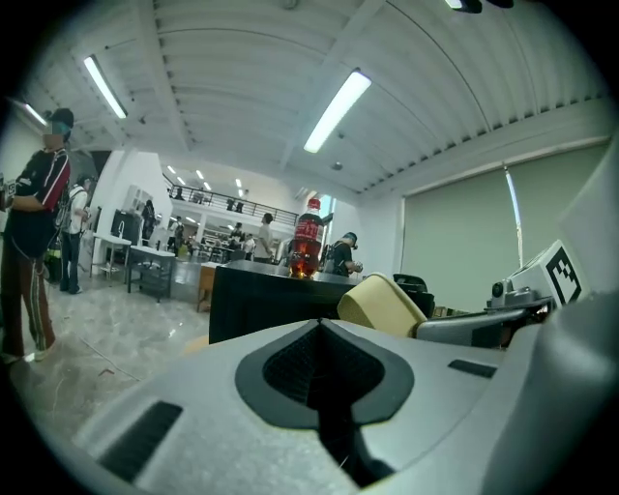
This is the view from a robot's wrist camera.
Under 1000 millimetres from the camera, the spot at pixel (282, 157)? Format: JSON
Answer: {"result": false}
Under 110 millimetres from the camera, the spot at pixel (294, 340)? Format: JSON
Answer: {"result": true}
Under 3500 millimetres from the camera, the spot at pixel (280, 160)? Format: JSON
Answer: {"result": true}
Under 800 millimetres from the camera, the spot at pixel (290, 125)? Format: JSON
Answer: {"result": false}
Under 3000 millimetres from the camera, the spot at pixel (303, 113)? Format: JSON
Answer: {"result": true}
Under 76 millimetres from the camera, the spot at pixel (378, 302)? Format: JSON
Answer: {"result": false}
